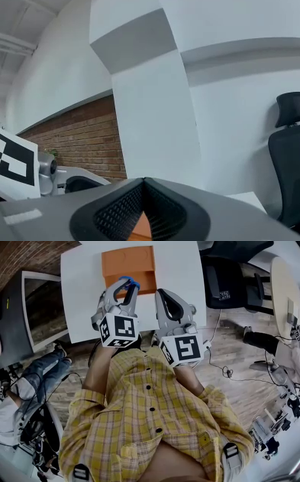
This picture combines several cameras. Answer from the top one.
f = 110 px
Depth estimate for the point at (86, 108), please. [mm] ~971 mm
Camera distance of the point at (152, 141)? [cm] ~55.7 cm
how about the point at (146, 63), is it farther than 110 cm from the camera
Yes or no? No
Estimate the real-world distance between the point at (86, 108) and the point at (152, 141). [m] ~0.756 m
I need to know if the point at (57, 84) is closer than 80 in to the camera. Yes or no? Yes
